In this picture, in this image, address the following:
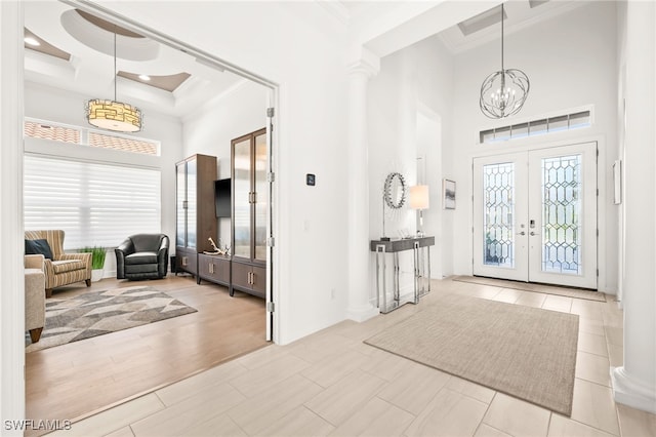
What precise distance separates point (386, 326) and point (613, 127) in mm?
4675

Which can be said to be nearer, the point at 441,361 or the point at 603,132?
the point at 441,361

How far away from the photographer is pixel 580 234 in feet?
15.7

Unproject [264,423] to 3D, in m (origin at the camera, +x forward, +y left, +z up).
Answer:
(1.70, 0.36, -1.17)

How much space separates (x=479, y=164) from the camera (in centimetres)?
586

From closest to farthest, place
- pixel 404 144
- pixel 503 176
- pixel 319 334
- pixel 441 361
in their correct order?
pixel 441 361, pixel 319 334, pixel 404 144, pixel 503 176

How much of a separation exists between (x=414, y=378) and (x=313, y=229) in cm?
158

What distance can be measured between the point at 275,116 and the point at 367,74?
1.38 meters

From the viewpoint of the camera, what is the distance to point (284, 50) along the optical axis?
2.79m

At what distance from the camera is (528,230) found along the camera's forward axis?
5.25 meters

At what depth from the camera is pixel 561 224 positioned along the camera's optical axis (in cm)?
498

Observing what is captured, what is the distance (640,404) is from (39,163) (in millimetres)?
8102

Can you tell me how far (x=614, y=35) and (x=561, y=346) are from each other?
492 centimetres

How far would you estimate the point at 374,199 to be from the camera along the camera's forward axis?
3.90 metres

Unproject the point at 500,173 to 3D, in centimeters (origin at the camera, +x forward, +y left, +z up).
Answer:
(562, -328, 85)

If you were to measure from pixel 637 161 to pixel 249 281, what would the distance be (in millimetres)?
4111

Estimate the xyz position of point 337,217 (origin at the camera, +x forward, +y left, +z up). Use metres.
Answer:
(3.33, -0.11, 0.01)

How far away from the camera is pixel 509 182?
18.1ft

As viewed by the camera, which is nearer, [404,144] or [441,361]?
[441,361]

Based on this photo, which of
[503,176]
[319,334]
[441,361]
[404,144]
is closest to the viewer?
[441,361]

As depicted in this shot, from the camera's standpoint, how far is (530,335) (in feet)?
9.54

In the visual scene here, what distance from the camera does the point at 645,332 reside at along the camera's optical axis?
184 centimetres
